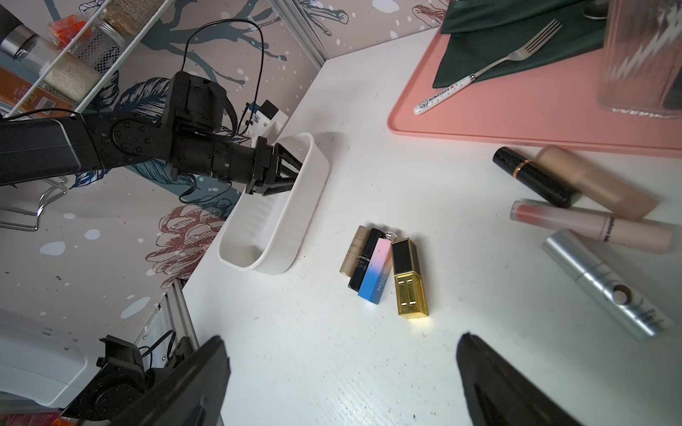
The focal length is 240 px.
<question>Would cropping away the left half of this picture keep the beige tube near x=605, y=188 in view?</question>
<answer>Yes</answer>
<question>If the beige tube were reflected across the gripper in the camera view, which side of the gripper would it end up on, left or right?</question>
<answer>Left</answer>
